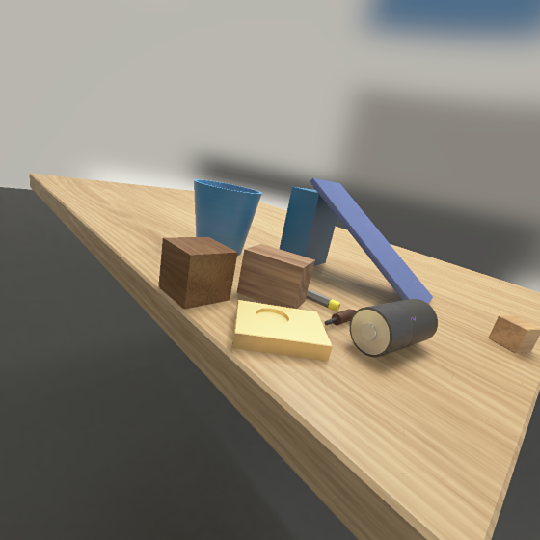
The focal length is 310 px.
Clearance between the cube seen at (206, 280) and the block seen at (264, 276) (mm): 15
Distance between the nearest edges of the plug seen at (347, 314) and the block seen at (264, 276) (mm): 27
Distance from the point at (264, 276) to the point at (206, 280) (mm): 49
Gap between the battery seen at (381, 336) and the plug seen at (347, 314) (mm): 17
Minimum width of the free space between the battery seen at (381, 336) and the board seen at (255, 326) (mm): 19
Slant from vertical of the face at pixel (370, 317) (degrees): 1
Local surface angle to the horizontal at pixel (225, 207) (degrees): 81
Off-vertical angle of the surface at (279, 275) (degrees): 0
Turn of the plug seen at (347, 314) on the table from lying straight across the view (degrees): 44
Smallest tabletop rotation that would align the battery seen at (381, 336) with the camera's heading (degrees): 51
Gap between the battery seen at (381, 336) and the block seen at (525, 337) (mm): 86
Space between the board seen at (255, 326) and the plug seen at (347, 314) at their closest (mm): 6
